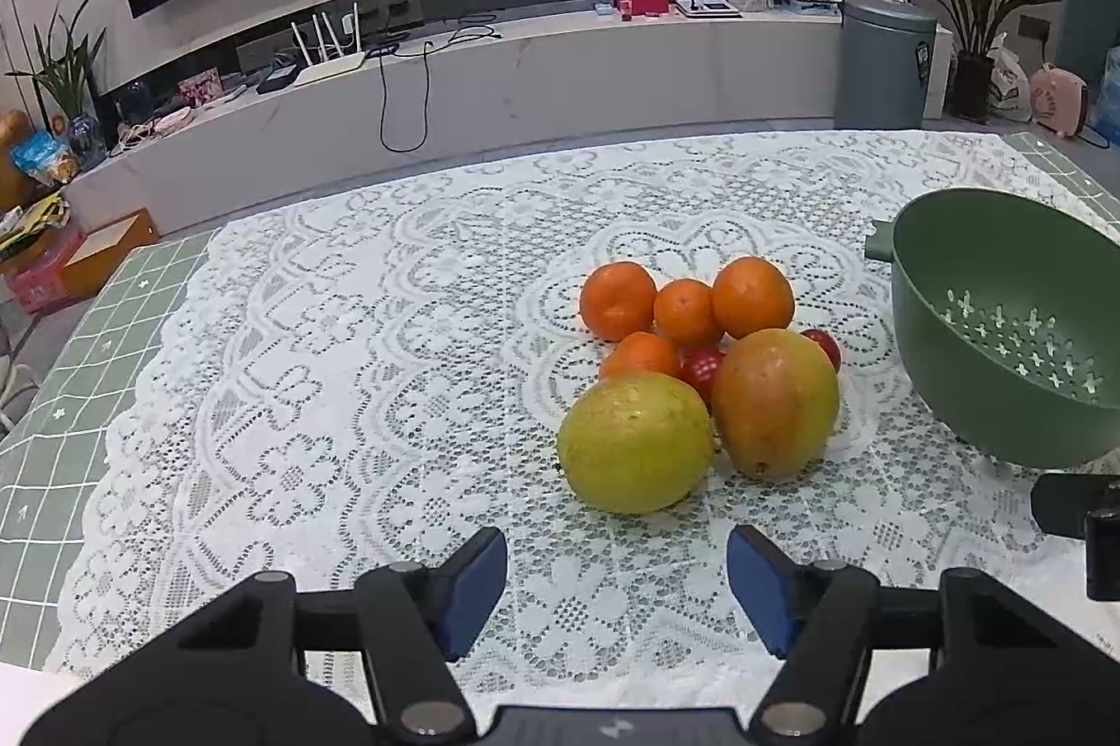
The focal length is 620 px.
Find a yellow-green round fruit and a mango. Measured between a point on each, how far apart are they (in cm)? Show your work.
Yellow-green round fruit: at (635, 441), depth ≈ 25.2 cm
Mango: at (775, 401), depth ≈ 26.6 cm
Gap across the image ≈ 6.5 cm
Depth gap = 26.6 − 25.2 = 1.4 cm
Distance = √(gap across the image² + depth gap²) = √(6.5² + 1.4²) = 6.6 cm
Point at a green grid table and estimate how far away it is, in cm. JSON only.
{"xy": [96, 372], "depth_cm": 40.4}
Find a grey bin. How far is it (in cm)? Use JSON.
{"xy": [885, 62], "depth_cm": 126.4}
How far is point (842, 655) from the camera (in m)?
0.072
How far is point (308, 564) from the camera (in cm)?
27.6
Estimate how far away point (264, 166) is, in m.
1.422
